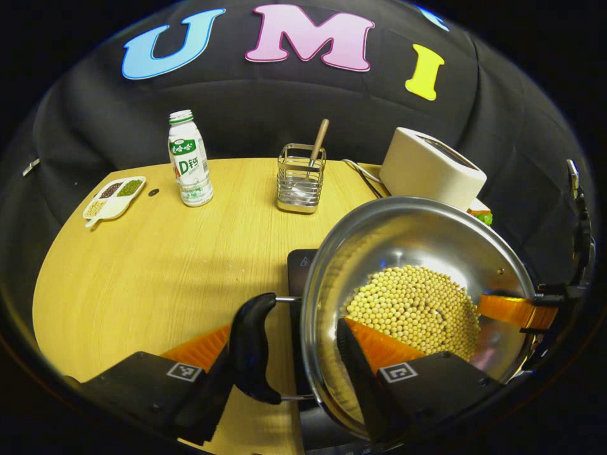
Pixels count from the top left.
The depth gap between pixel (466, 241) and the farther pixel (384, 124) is 0.375 m.
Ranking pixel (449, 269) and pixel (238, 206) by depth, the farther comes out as pixel (238, 206).
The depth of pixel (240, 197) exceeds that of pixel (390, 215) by 0.196 m.
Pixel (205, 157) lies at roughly 0.307 m from the camera.
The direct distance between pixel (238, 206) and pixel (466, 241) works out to 0.371 m.
